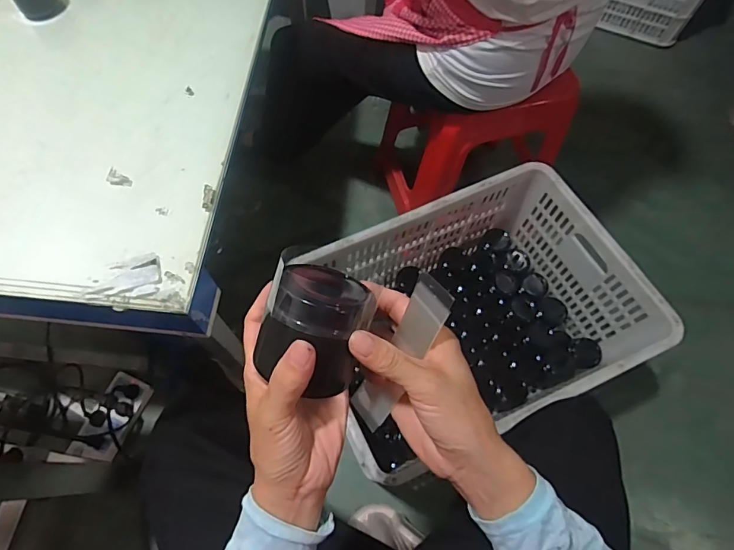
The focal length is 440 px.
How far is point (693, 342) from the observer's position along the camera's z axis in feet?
3.40

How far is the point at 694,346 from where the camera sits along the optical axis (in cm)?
103.1

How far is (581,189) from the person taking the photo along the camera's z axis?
1.30 m

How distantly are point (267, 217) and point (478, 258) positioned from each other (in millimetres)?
574

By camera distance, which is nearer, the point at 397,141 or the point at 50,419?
the point at 50,419

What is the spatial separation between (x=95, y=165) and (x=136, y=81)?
0.15 m

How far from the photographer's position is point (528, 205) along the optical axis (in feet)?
3.23

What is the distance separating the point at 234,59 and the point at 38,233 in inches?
14.70

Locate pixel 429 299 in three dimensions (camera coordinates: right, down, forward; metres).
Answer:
(0.038, 0.015, 0.275)

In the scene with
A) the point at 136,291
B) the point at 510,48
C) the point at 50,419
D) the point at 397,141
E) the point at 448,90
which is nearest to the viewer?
the point at 136,291

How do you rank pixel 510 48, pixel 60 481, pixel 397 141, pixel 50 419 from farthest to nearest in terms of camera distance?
pixel 397 141 → pixel 50 419 → pixel 60 481 → pixel 510 48

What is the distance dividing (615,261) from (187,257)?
0.74 metres

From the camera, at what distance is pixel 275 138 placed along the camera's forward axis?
1.11 metres

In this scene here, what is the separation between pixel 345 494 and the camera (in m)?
0.95

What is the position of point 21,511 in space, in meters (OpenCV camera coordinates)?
(-0.672, 0.461, 0.798)

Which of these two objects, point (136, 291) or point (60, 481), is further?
point (60, 481)

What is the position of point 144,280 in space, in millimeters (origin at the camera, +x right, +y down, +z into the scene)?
(-267, 6, 502)

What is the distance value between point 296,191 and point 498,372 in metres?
0.70

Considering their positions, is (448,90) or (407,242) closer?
(448,90)

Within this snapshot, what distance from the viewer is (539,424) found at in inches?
24.26

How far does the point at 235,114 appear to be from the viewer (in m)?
0.62

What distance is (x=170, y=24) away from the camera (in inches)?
26.71

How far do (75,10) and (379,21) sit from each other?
51.6 centimetres
